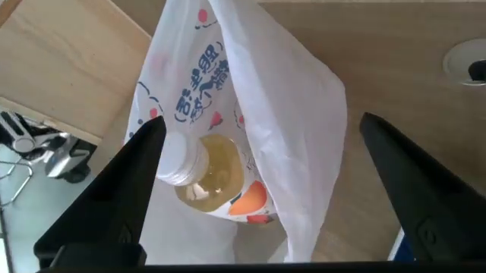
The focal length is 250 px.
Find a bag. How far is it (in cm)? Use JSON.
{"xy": [235, 83], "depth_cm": 19.6}
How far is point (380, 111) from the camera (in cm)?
30.2
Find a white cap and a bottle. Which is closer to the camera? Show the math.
White cap: pixel (184, 156), depth ≈ 17.0 cm
Bottle: pixel (209, 170), depth ≈ 19.1 cm
Comparison: 17.0 < 19.1
Closer to the camera: white cap
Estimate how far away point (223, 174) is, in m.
0.193
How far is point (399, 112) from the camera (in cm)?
29.0
